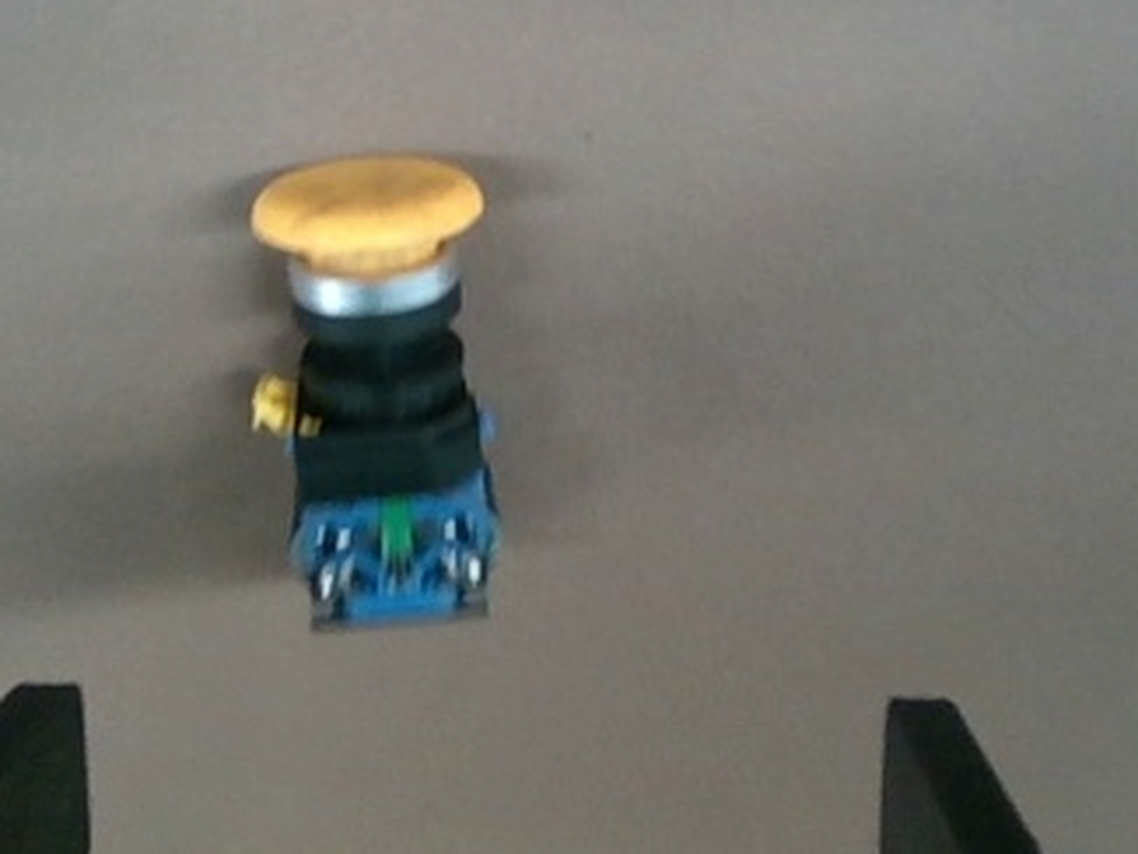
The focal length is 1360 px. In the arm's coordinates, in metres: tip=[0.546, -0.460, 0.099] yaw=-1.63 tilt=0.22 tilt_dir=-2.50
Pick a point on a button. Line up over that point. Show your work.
Button: pixel (376, 425)
Spot straight below the gripper: (449, 508)
Gap right in the image: about -0.011 m
Gap up in the image: about 0.016 m
Image right, in the arm's axes = (cos(yaw), sin(yaw)) = (cos(-1.63), sin(-1.63)) = (-0.059, -0.998)
Image up, in the arm's axes = (-sin(yaw), cos(yaw)) = (0.998, -0.059)
Move = gap right * image right + gap up * image up = -0.011 * (-0.059, -0.998) + 0.016 * (0.998, -0.059) = (0.017, 0.010) m
Goal = tip + move = (0.546, -0.460) + (0.017, 0.010) = (0.563, -0.450) m
Distance to move = sqrt(0.017^2 + 0.010^2) = 0.01972 m
Lined up before the move (within 0.02 m)? 0.01972 < 0.02, so yes
